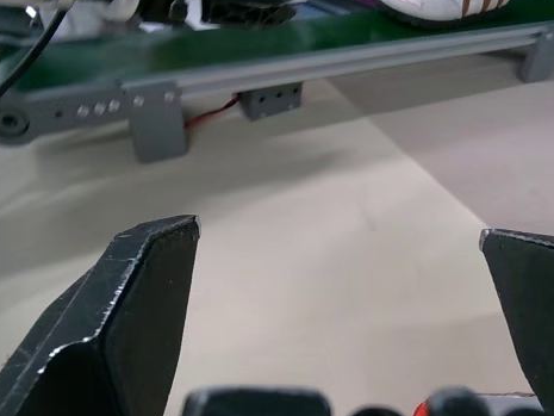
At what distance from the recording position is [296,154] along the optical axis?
0.406m

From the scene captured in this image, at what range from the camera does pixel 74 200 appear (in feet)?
1.142

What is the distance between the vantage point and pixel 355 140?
0.427 m

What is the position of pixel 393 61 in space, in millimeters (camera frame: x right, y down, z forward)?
(112, -140, 443)

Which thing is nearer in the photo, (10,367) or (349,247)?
(10,367)

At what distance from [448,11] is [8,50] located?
1.309ft

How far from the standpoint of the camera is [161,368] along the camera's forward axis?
3.06 inches

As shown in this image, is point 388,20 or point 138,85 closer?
point 138,85

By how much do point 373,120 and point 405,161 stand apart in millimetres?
70

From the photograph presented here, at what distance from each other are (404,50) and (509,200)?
0.175 metres

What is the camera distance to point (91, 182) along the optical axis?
0.364m

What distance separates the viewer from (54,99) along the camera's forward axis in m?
0.327

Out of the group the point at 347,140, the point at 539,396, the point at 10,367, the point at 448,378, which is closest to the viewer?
the point at 10,367

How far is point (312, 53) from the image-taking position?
1.349 ft

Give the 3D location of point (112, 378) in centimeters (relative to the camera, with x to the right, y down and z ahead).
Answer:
(-2.1, 2.2, 6.1)

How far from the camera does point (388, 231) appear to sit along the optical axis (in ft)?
1.096

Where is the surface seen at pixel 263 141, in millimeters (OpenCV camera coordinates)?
(-11, -59, 419)

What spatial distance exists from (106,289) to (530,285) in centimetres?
7.2

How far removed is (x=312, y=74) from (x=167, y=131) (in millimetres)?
135

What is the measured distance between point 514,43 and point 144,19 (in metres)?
0.401

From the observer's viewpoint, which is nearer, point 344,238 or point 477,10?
point 344,238

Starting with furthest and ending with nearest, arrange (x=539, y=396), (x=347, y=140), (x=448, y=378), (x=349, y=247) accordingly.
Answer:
(x=347, y=140), (x=349, y=247), (x=448, y=378), (x=539, y=396)

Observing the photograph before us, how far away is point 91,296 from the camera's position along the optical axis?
65mm
